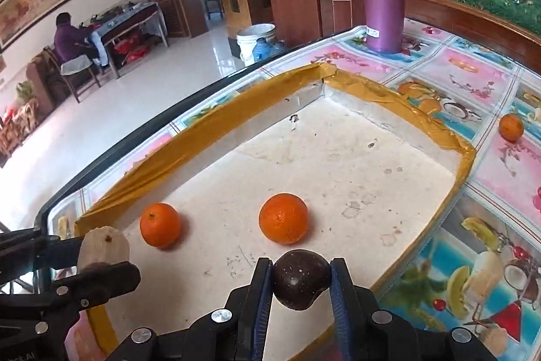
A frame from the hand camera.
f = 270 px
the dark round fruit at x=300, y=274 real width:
2.7 centimeters.
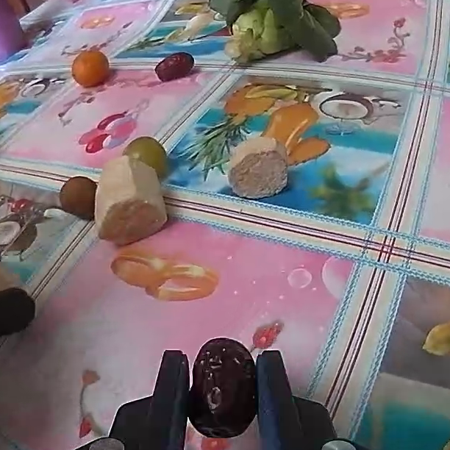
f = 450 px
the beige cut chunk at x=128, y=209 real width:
3.1 centimeters.
